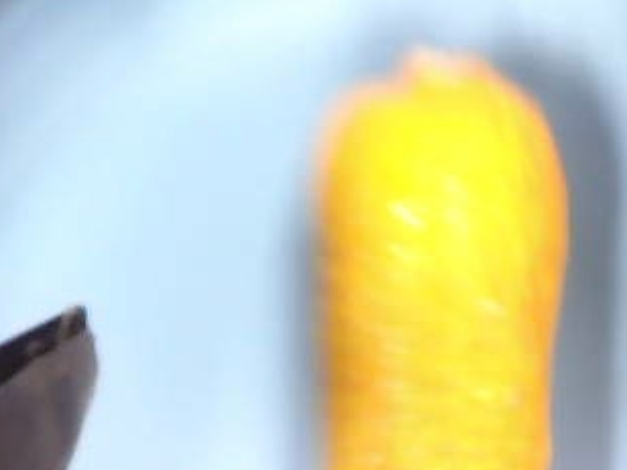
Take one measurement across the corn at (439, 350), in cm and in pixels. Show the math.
Actual size ~ 3.3 cm
Edge pixels: (326, 350), (552, 350)
Apparent size = 552 - 326 = 226 px
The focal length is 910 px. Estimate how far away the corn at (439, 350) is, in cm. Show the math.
Distance from the camera = focal length * actual size / apparent size = 910 * 3.3 / 226 = 13.3 cm
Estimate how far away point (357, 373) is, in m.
0.13
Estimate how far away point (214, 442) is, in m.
0.17
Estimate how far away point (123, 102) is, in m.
0.18
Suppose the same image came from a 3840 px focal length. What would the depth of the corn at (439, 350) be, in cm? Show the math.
Distance from the camera = focal length * actual size / apparent size = 3840 * 3.3 / 226 = 56.1 cm
